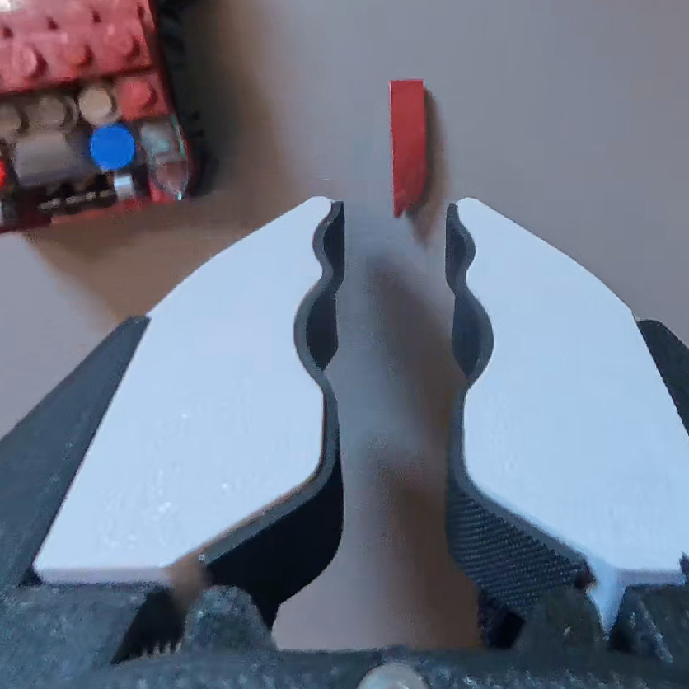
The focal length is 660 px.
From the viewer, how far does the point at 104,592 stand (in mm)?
67

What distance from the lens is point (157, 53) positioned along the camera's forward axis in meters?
0.119

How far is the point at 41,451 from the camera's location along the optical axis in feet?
0.263

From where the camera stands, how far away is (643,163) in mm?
152

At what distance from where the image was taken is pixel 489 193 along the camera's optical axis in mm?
154

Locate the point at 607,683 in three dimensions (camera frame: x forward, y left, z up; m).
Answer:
(0.054, -0.021, -0.025)

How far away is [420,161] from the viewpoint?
14.7cm

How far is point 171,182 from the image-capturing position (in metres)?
0.127

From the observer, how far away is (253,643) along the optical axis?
6.2 cm

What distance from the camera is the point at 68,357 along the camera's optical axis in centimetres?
16.3
